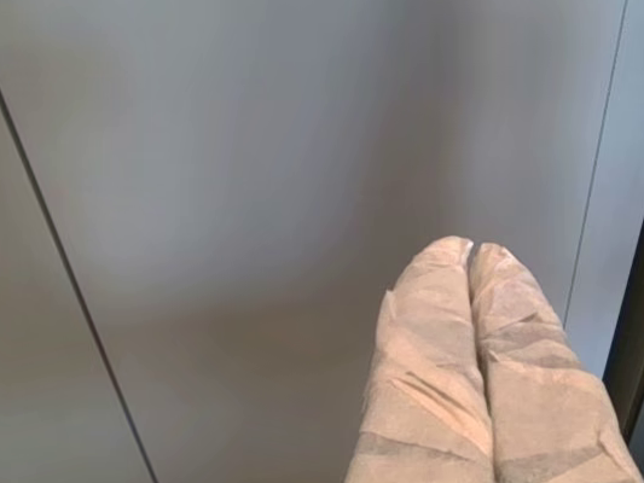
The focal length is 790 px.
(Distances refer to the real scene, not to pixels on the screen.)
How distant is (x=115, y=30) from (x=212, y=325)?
28.1cm

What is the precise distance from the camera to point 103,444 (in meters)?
0.786

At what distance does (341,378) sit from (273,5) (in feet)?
1.310

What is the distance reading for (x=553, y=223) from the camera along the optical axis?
747mm

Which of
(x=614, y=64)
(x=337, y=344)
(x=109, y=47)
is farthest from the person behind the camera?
(x=337, y=344)

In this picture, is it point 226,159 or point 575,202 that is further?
point 575,202

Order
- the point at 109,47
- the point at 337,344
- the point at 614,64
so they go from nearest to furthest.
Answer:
the point at 109,47
the point at 614,64
the point at 337,344

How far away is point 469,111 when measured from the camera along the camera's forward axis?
644 mm

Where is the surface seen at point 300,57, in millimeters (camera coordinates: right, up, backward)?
(-16, 129, -581)

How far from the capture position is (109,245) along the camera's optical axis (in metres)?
0.643

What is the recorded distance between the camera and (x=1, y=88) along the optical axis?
1.788 ft

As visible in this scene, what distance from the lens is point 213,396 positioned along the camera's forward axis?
783 mm

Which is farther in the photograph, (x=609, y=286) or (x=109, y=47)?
(x=609, y=286)

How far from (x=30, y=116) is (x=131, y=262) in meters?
0.144

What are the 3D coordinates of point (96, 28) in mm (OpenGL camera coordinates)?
(-143, 134, -535)

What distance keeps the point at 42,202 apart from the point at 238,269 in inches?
6.46

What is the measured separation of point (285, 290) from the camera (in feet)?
2.357

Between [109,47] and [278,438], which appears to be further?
[278,438]

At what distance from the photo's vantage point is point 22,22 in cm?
52.2

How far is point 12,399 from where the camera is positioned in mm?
720

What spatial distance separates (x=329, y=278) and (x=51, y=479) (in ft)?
1.148

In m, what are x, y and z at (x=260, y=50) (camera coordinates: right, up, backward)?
(-0.043, 0.131, -0.570)

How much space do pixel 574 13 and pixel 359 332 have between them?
1.129ft
